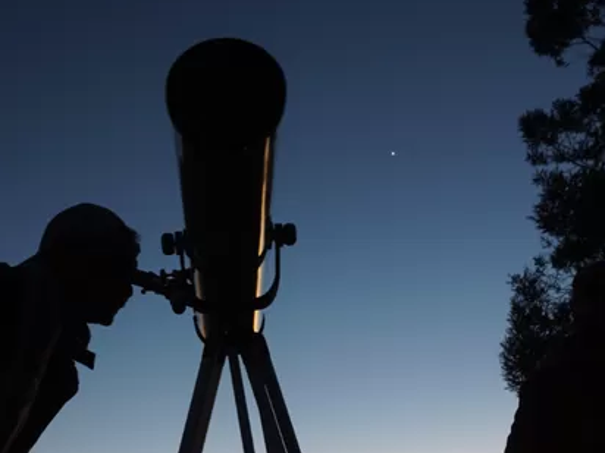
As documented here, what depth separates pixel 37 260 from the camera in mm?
2434

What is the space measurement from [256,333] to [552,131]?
41.0 feet

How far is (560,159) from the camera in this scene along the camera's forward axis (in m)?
16.9

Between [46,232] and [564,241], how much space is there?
14.6 m

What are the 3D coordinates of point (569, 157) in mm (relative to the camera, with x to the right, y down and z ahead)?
(5235, -1346, 16891)

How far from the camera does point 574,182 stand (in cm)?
1638

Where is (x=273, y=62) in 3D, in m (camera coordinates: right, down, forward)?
(-0.13, -0.74, 3.75)

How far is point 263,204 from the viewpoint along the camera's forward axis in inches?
178

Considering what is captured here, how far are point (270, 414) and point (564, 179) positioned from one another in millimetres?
12010

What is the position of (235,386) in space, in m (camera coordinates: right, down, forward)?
(-0.52, 1.24, 6.32)

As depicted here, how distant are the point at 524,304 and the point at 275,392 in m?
10.6

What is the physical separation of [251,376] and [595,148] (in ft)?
40.6

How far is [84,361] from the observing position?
102 inches

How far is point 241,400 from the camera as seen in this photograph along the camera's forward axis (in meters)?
6.33

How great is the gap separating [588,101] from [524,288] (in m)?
3.91

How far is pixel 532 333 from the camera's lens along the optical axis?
49.9ft

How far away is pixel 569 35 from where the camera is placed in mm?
17310

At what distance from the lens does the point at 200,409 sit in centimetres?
600
